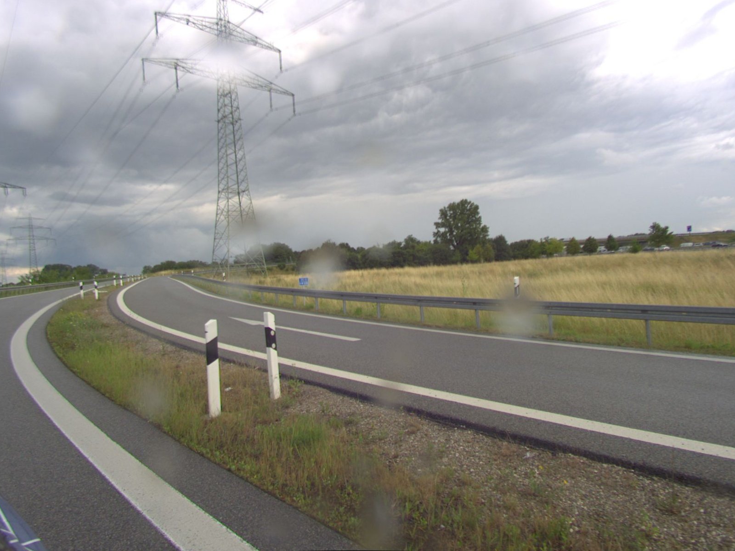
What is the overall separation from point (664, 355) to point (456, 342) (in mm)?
3640

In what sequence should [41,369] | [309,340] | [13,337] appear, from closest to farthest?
1. [41,369]
2. [309,340]
3. [13,337]

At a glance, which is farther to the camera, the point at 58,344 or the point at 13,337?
the point at 13,337

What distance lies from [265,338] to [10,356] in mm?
5266

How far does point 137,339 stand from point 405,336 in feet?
21.8

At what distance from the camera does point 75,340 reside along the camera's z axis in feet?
36.6

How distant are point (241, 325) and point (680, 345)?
10.9 metres

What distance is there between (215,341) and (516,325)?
29.7 ft

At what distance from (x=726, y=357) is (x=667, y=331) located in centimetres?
426

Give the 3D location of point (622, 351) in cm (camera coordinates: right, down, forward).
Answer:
(471, 136, 859)

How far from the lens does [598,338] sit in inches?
402

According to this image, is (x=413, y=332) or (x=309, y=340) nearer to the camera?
(x=309, y=340)

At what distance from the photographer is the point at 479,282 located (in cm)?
3335

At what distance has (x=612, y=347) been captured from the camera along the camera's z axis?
9.19 metres

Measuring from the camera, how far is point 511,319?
1460cm

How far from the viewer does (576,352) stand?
27.9 feet

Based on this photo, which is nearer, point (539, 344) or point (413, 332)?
point (539, 344)

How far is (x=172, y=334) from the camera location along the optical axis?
37.6 feet

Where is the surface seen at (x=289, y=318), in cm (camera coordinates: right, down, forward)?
(-268, 143, 1564)

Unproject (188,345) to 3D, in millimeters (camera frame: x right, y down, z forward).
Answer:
(-3752, 1432, 9502)

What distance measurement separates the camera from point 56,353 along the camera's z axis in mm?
10018

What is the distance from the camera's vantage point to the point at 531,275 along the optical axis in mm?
35837

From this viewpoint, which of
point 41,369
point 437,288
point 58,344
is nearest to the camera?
point 41,369
